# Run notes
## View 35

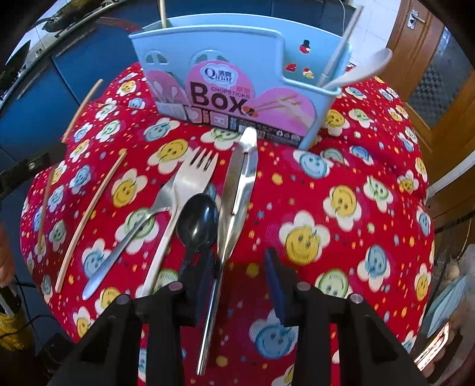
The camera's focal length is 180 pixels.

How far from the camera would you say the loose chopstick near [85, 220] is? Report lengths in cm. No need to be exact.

13

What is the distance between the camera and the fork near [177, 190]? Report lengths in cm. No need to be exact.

13

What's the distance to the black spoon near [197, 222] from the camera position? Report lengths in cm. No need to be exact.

12

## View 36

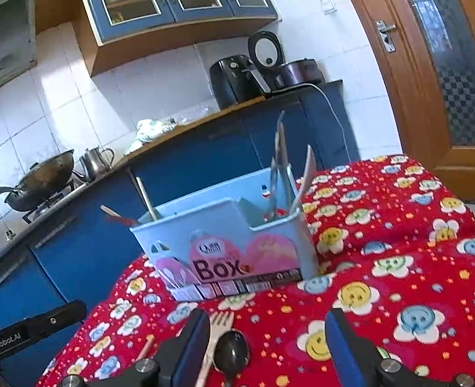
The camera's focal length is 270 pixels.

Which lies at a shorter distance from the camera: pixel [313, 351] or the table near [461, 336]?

table near [461, 336]

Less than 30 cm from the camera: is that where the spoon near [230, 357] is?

Yes.

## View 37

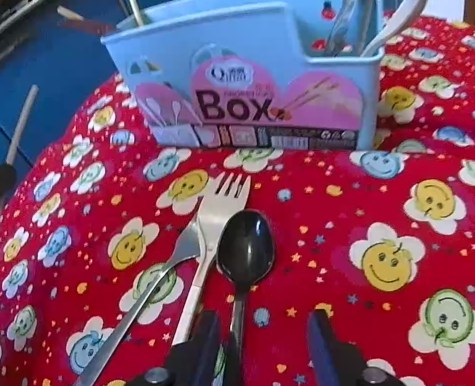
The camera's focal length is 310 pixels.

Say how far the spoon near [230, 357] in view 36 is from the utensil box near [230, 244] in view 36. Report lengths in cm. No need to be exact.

11

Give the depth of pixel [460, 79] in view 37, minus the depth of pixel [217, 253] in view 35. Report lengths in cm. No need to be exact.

11

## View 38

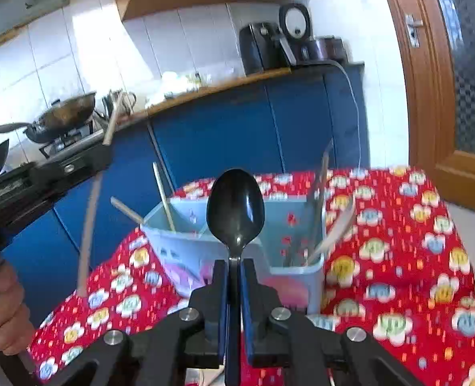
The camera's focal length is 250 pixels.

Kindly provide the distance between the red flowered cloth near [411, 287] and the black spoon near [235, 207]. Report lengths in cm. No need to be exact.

24

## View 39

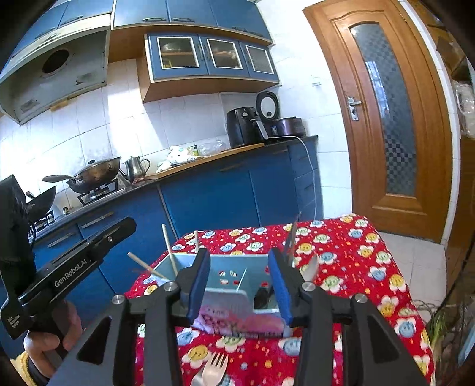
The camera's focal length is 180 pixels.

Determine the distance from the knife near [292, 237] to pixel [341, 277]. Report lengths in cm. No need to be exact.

16

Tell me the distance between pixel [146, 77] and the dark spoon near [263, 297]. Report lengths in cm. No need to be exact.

117

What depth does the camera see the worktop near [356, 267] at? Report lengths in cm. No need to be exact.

27

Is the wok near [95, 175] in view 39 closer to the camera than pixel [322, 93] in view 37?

No.

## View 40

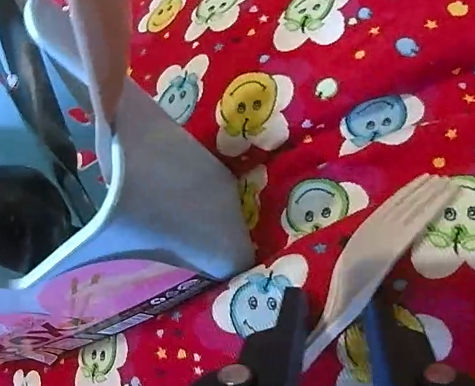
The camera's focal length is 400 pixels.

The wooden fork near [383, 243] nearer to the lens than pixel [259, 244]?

Yes.

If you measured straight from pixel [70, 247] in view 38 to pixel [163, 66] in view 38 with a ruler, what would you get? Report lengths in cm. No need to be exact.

97

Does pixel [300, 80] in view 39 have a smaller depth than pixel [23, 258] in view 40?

No.

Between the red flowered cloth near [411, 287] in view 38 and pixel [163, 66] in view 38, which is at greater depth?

pixel [163, 66] in view 38

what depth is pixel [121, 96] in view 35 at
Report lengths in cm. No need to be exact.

21

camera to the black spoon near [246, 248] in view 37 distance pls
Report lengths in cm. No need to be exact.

15

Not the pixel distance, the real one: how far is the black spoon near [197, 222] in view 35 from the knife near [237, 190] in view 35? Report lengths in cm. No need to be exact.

4

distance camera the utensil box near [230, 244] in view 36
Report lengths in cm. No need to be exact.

26

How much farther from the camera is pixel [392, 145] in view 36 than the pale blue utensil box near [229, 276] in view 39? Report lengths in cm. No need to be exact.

108

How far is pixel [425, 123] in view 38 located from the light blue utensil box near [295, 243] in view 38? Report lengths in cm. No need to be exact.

128

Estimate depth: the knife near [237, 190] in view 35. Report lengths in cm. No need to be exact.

14

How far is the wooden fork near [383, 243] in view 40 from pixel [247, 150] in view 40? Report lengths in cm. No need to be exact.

8

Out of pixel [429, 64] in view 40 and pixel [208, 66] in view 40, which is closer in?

pixel [429, 64] in view 40

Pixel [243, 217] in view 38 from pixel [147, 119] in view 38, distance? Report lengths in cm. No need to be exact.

67

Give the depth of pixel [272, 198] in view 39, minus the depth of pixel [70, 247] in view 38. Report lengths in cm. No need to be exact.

46

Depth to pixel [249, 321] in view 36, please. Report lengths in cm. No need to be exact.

22

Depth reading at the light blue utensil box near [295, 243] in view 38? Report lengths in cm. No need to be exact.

26

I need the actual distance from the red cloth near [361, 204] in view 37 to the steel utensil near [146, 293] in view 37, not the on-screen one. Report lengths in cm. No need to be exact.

13

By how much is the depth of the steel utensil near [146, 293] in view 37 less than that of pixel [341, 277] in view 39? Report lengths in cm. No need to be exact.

9

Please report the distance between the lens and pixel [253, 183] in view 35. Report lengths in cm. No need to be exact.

14

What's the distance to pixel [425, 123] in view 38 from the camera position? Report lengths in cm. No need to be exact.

100

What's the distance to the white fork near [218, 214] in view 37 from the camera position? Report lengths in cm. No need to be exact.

17

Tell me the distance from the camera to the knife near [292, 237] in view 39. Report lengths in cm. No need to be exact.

20

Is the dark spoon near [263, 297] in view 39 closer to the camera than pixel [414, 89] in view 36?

Yes.

